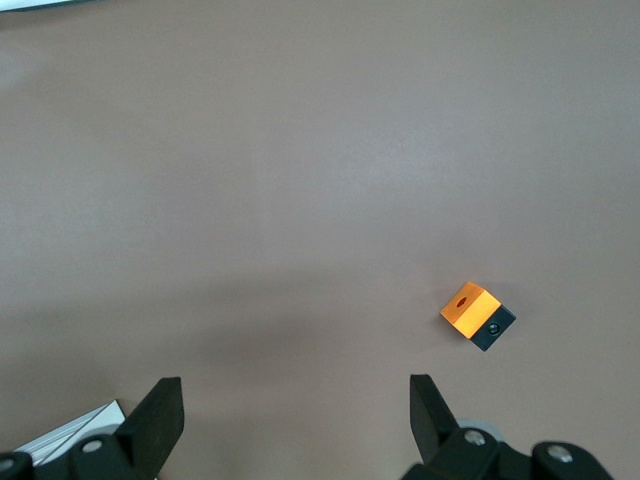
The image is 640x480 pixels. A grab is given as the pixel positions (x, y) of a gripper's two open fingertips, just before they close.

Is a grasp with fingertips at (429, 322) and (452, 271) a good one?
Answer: No

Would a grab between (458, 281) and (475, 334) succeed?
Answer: No

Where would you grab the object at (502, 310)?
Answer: [[460, 337], [494, 294]]

